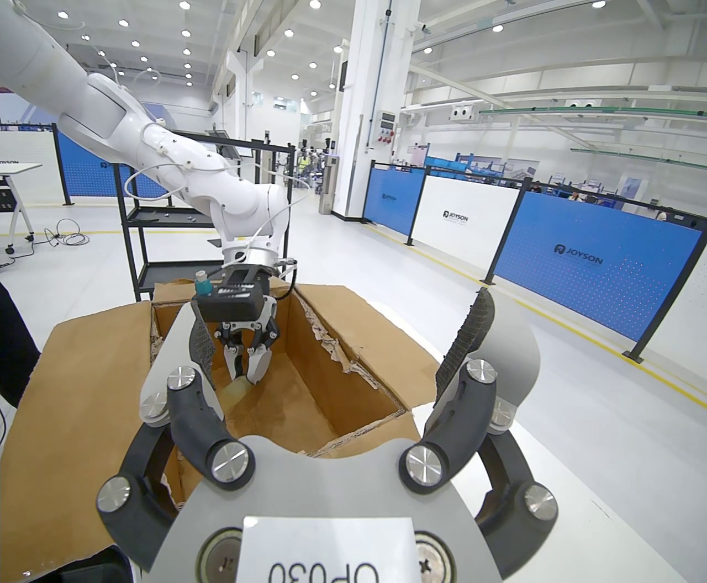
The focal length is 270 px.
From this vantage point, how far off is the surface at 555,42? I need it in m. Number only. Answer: 3.22
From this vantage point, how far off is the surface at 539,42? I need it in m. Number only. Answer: 3.37
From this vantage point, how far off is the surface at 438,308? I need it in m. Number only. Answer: 2.25
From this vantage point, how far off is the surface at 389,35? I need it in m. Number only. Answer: 3.66
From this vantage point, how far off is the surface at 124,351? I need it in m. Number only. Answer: 0.29
